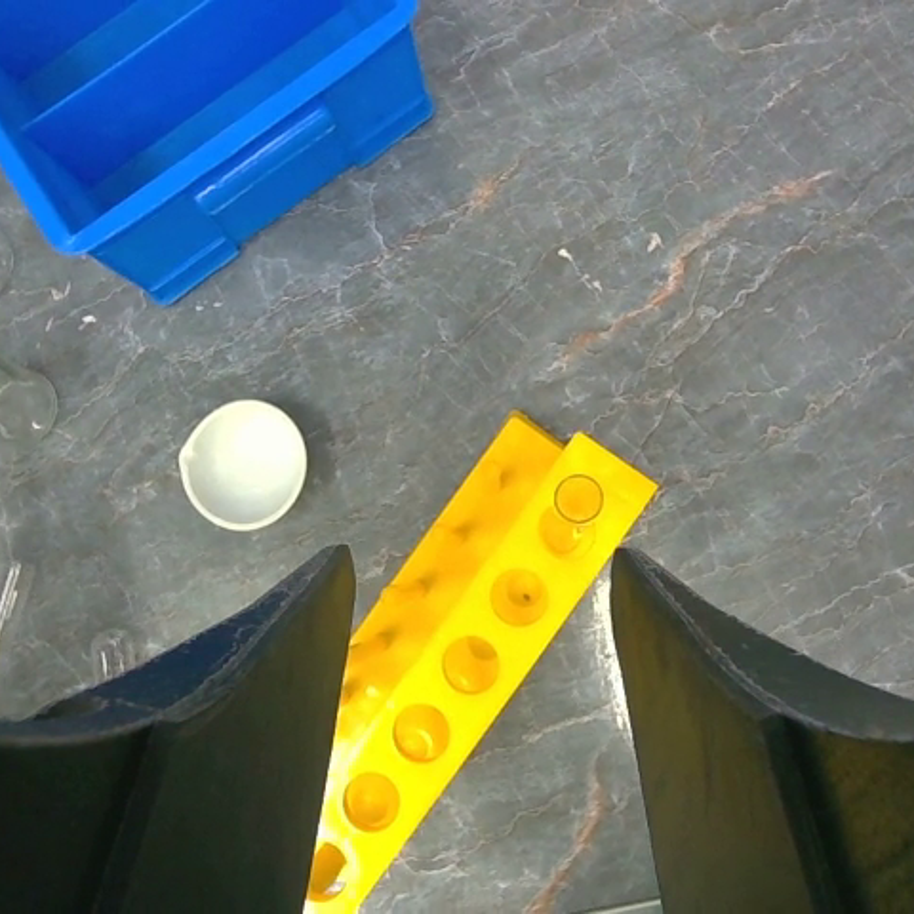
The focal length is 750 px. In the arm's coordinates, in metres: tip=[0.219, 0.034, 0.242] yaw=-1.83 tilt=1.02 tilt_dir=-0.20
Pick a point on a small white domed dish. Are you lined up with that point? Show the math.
Small white domed dish: pixel (246, 456)
Spot straight below the gripper: (519, 567)
Error right in the image: about -0.144 m
Error up in the image: about 0.058 m
Image right, in the arm's axes = (cos(yaw), sin(yaw)) = (cos(-1.83), sin(-1.83)) = (-0.256, -0.967)
Image up, in the arm's axes = (-sin(yaw), cos(yaw)) = (0.967, -0.256)
Move = error right * image right + error up * image up = -0.144 * (-0.256, -0.967) + 0.058 * (0.967, -0.256) = (0.093, 0.124) m
New position = tip + move = (0.219, 0.034) + (0.093, 0.124) = (0.312, 0.158) m
Length of the move = sqrt(0.093^2 + 0.124^2) = 0.155 m
Lined up (within 0.02 m)? 0.155 >= 0.02, so no
